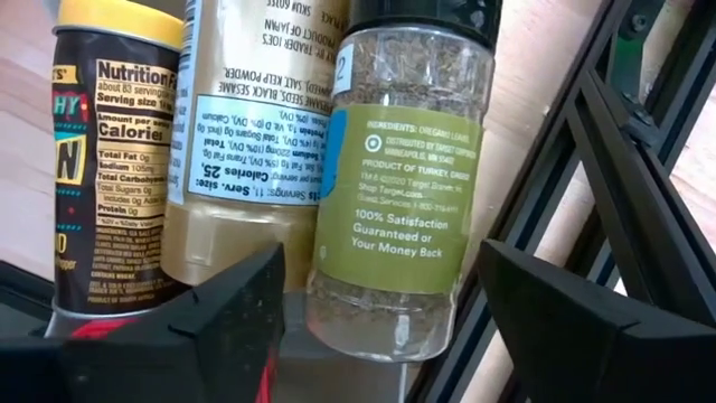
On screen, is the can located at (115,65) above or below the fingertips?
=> Above
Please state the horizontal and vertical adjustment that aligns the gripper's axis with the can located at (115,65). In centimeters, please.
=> 9 left, 6 up
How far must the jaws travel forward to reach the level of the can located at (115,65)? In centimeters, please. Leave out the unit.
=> 3
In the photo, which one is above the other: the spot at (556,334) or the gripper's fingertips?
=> The gripper's fingertips
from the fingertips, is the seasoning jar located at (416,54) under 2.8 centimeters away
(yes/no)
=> No
